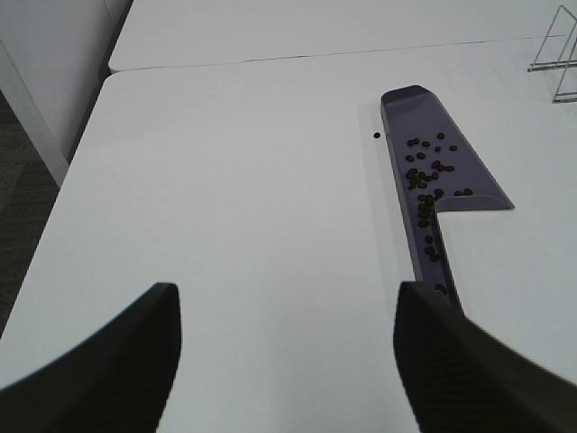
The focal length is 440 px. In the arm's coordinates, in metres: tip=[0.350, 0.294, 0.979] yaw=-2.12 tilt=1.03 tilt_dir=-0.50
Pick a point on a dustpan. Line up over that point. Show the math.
Dustpan: pixel (478, 185)
Where the gripper would land: below the picture
Gap right in the picture ≈ 0.199 m
Gap up in the picture ≈ 0.266 m
Picture right, in the arm's axes = (cos(yaw), sin(yaw)) = (cos(-2.12), sin(-2.12)) = (-0.522, -0.853)
Picture up, in the arm's axes = (-sin(yaw), cos(yaw)) = (0.853, -0.522)
Move = gap right × picture right + gap up × picture up = 0.199 × (-0.522, -0.853) + 0.266 × (0.853, -0.522) = (0.123, -0.309) m
Goal = tip + move = (0.350, 0.294) + (0.123, -0.309) = (0.473, -0.015) m
Length of the move = √(0.123² + (-0.309)²) = 0.333 m
Lined up to begin with (within 0.02 m)? 0.333 ≥ 0.02, so no
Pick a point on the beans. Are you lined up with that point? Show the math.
Beans: pixel (427, 176)
Where the gripper would land: below the picture
Gap right in the picture ≈ 0.147 m
Gap up in the picture ≈ 0.281 m
Picture right, in the arm's axes = (cos(yaw), sin(yaw)) = (cos(-2.12), sin(-2.12)) = (-0.522, -0.853)
Picture up, in the arm's axes = (-sin(yaw), cos(yaw)) = (0.853, -0.522)
Move = gap right × picture right + gap up × picture up = 0.147 × (-0.522, -0.853) + 0.281 × (0.853, -0.522) = (0.163, -0.272) m
Goal = tip + move = (0.350, 0.294) + (0.163, -0.272) = (0.513, 0.022) m
Length of the move = √(0.163² + (-0.272)²) = 0.317 m
Lined up (within 0.02 m)? 0.317 ≥ 0.02, so no
